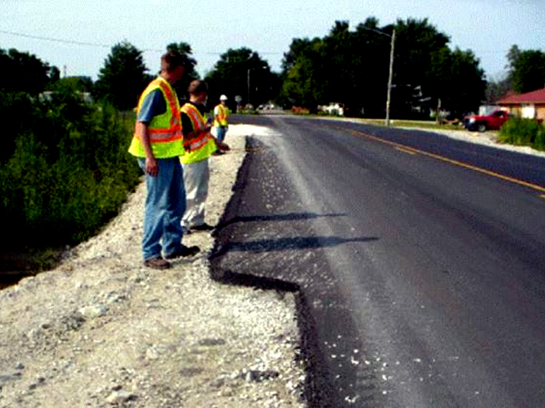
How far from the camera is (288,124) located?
44.3 metres

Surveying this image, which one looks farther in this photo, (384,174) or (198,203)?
(384,174)

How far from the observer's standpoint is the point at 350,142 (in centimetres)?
2374

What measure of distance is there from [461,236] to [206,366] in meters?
4.51

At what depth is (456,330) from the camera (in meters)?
4.61

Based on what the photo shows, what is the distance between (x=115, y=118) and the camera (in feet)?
50.7

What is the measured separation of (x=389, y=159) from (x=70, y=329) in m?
13.2

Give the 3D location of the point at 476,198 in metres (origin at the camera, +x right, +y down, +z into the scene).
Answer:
(3.29, -0.09, 10.39)

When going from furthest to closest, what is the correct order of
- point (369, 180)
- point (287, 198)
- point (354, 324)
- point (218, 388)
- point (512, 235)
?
point (369, 180) → point (287, 198) → point (512, 235) → point (354, 324) → point (218, 388)

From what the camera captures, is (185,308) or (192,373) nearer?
(192,373)

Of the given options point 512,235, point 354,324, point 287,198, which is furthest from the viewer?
point 287,198

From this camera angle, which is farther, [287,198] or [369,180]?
[369,180]

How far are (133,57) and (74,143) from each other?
156ft

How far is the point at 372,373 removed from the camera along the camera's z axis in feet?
12.8

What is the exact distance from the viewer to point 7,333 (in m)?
4.48

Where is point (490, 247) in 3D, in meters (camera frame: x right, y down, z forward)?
(2.38, 0.48, 7.06)

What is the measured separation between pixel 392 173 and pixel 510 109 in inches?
2334

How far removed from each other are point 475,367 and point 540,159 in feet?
54.8

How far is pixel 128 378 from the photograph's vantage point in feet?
12.2

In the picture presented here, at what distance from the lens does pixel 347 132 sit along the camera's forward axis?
105ft

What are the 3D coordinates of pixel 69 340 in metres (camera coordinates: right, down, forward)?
(-1.39, 0.94, 4.36)

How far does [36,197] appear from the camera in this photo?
950 centimetres

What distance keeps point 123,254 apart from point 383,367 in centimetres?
362
